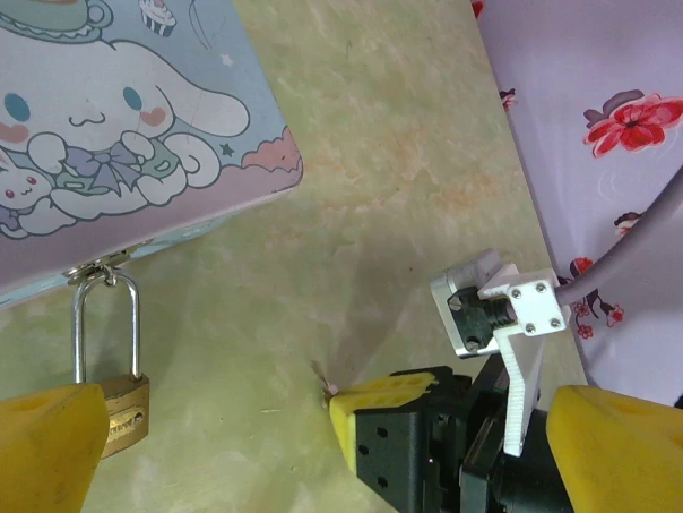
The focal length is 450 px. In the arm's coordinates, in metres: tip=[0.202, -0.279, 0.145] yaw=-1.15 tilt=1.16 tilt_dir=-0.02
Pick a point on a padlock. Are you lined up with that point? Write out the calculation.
Padlock: at (123, 405)
Where the gripper would land if lowered straight down: (120, 412)
Error right in the image ≈ 0.001 m
Error up in the image ≈ 0.002 m
Image right, in the arm's axes = (cos(yaw), sin(yaw)) = (cos(-1.15), sin(-1.15)) = (0.408, -0.913)
Image up, in the arm's axes = (-sin(yaw), cos(yaw)) = (0.913, 0.408)
Move = error right × image right + error up × image up = 0.001 × (0.408, -0.913) + 0.002 × (0.913, 0.408) = (0.002, 0.000) m
New position = tip + move = (0.202, -0.279) + (0.002, 0.000) = (0.204, -0.279) m
Distance to move = √(0.002² + 0.000²) = 0.002 m
Lined up (within 0.02 m)? 0.002 < 0.02, so yes
